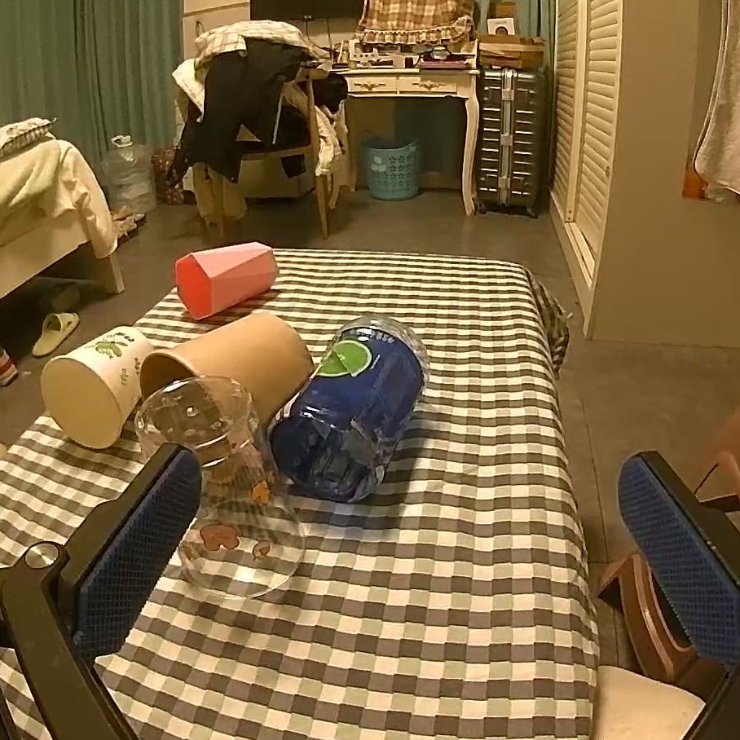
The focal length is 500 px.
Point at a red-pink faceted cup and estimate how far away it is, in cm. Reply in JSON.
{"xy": [223, 276], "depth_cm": 45.0}
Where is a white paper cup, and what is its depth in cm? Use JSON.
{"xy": [98, 386], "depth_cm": 27.9}
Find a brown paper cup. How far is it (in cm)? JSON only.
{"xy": [233, 357], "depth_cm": 27.5}
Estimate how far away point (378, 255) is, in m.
0.603
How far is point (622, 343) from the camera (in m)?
1.379
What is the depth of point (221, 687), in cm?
16.2
